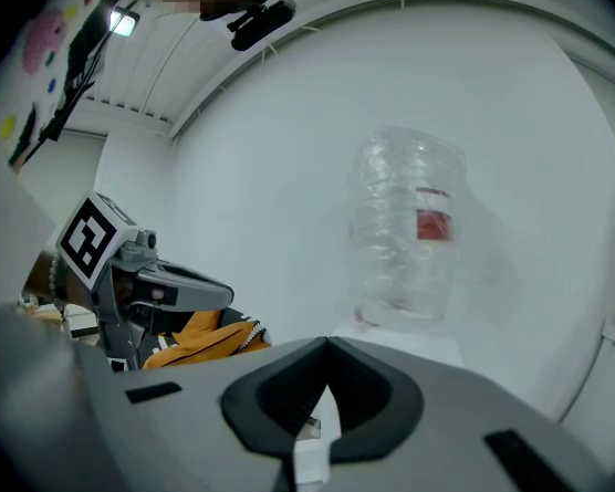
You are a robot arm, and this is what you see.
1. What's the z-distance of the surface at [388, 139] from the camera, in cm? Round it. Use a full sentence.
The surface at [388, 139] appears at a camera distance of 30 cm.
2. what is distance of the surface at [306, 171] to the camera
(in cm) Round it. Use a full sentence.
The estimated depth of the surface at [306, 171] from the camera is 70 cm.
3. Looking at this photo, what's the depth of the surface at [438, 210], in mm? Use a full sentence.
The distance from the camera to the surface at [438, 210] is 250 mm.
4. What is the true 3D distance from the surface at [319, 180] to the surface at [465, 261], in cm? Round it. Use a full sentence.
The direct distance between the surface at [319, 180] and the surface at [465, 261] works out to 61 cm.
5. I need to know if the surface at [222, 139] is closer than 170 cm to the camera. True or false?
true
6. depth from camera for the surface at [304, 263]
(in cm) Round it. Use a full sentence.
The surface at [304, 263] is at a depth of 70 cm.
